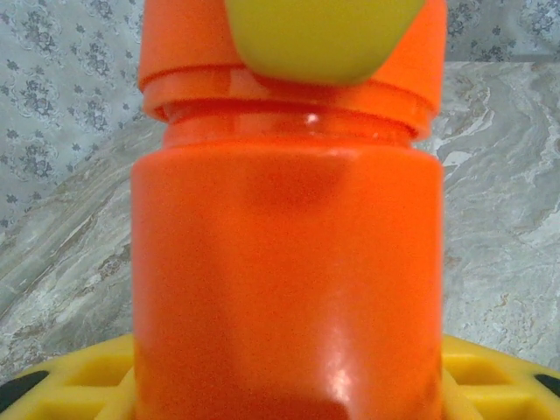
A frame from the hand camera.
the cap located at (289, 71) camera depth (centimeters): 4.6
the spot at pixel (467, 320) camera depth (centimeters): 25.1
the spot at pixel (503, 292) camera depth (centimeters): 26.0
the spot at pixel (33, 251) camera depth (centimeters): 40.1
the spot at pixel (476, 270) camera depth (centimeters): 27.7
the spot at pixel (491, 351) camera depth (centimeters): 7.0
